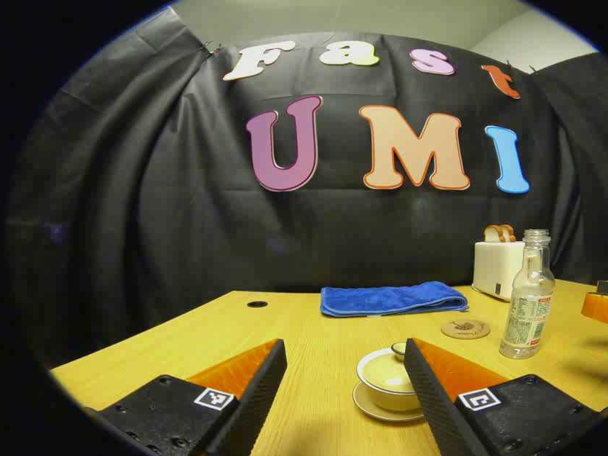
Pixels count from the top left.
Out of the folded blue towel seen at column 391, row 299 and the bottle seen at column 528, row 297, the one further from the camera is the folded blue towel.
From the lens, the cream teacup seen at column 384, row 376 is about 13.9 centimetres away.
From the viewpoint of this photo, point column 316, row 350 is 30.3 centimetres away.
